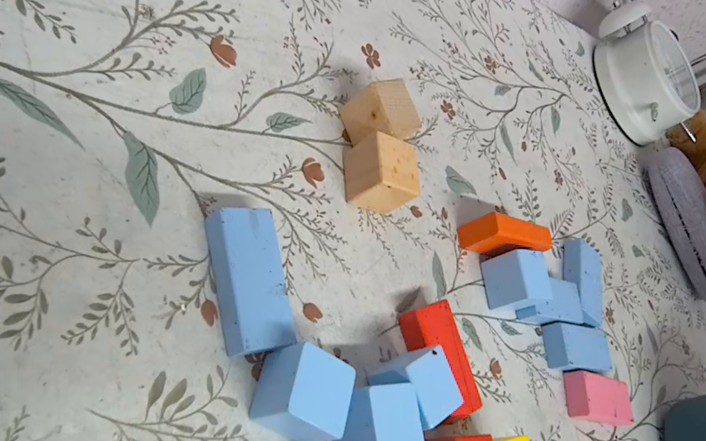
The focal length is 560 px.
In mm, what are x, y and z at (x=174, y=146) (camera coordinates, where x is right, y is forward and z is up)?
(-84, 257, 32)

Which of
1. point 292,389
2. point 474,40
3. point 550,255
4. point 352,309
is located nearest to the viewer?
point 292,389

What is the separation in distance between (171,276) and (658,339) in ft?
1.550

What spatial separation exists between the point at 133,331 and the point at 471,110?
317mm

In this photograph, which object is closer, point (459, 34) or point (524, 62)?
point (459, 34)

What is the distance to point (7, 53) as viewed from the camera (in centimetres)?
22.0

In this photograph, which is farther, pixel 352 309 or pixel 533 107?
pixel 533 107

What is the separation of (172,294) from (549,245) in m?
0.266

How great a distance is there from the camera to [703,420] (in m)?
0.454

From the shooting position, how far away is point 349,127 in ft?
1.112

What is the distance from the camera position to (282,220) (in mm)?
285

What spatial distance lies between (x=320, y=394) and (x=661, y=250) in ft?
1.648

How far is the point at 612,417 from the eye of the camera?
40.1 cm

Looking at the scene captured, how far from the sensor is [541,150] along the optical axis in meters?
0.504

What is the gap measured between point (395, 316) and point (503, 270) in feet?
0.309

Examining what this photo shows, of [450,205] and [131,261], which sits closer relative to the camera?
[131,261]

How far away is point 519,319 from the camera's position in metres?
0.392

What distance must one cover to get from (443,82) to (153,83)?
9.35 inches

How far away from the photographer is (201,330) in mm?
233

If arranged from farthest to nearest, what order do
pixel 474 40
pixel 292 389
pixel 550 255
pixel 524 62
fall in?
1. pixel 524 62
2. pixel 474 40
3. pixel 550 255
4. pixel 292 389

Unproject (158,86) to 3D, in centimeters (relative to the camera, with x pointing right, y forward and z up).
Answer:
(-9.3, 26.3, 5.9)

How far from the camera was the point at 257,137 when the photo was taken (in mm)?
293

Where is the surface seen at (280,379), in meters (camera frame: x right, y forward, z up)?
(-0.032, 0.229, -0.063)
